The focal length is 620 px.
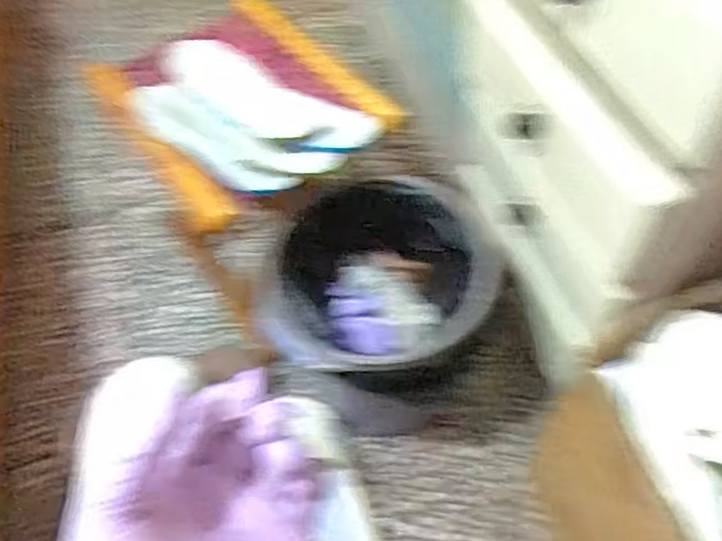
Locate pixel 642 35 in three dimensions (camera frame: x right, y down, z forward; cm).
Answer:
(19.9, -16.6, 44.8)

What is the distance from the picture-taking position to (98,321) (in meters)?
0.940

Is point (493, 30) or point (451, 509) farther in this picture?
point (451, 509)

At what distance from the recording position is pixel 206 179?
62.5 centimetres

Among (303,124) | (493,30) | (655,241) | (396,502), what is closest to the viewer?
(655,241)

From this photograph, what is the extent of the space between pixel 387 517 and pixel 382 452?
0.260ft

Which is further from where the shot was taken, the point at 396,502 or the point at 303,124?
the point at 396,502

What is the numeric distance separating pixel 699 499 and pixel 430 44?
88.0 centimetres

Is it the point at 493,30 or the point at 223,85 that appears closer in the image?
the point at 493,30

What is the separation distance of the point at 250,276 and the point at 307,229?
227 millimetres

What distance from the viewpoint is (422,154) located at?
42.11 inches

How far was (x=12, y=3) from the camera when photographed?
130.0 centimetres

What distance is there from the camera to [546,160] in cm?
60.7

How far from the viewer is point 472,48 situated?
2.276 ft

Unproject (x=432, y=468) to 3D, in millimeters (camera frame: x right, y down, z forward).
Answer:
(87, 241, 763)

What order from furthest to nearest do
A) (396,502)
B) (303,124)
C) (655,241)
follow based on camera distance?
(396,502) > (303,124) > (655,241)

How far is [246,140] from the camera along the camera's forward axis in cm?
64.7

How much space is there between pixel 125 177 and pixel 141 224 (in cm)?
14.1

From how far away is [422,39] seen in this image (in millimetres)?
1118

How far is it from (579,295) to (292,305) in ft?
1.042

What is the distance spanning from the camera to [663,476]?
0.456m

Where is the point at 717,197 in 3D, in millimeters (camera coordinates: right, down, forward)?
(255, -52, 455)

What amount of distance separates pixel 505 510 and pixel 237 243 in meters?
0.524
